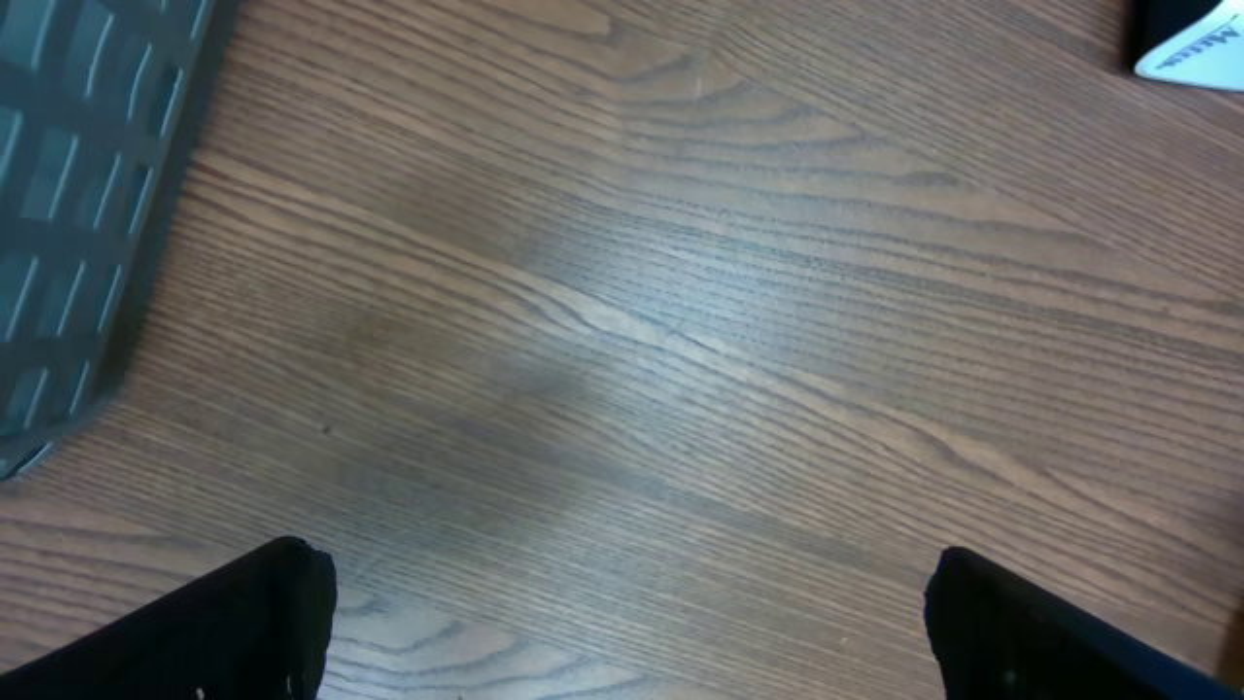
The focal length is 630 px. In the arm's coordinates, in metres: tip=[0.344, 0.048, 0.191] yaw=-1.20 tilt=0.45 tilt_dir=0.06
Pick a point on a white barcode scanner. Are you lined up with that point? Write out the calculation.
White barcode scanner: pixel (1190, 30)
Going straight down, the gripper lands at: (559, 413)
Gap right in the picture ~ 0.282 m
Gap up in the picture ~ 0.177 m
Picture right, in the arm's axes = (cos(yaw), sin(yaw)) = (cos(-1.20), sin(-1.20)) = (0.362, -0.932)
Picture up, in the arm's axes = (-sin(yaw), cos(yaw)) = (0.932, 0.362)
Move = gap right * picture right + gap up * picture up = 0.282 * (0.362, -0.932) + 0.177 * (0.932, 0.362) = (0.267, -0.199) m
New position = tip + move = (0.344, 0.048) + (0.267, -0.199) = (0.611, -0.151) m
Length of the move = sqrt(0.267**2 + (-0.199)**2) = 0.333 m
Lined up (within 0.02 m)? 0.333 >= 0.02, so no
